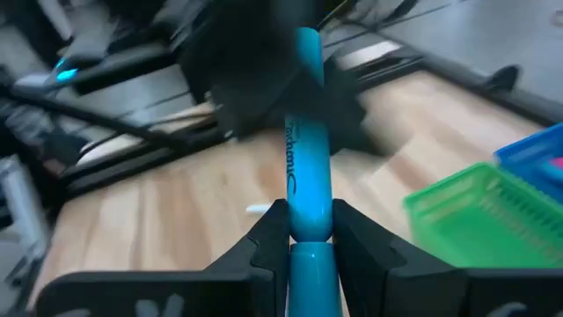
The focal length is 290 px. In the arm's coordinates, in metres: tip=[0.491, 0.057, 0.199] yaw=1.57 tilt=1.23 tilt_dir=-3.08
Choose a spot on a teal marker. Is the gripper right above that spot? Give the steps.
Teal marker: at (307, 140)
Spot straight below the gripper: (309, 208)
Error right in the picture ≈ 0.002 m
Error up in the picture ≈ 0.014 m
Picture right, in the arm's axes = (cos(yaw), sin(yaw)) = (cos(1.57), sin(1.57)) = (0.001, 1.000)
Picture up, in the arm's axes = (-sin(yaw), cos(yaw)) = (-1.000, 0.001)
Move = error right × picture right + error up × picture up = 0.002 × (0.001, 1.000) + 0.014 × (-1.000, 0.001) = (-0.014, 0.002) m
New position = tip + move = (0.491, 0.057) + (-0.014, 0.002) = (0.477, 0.059) m
Distance to move = √((-0.014)² + 0.002²) = 0.014 m
Lined up (within 0.02 m)? 0.014 < 0.02, so yes
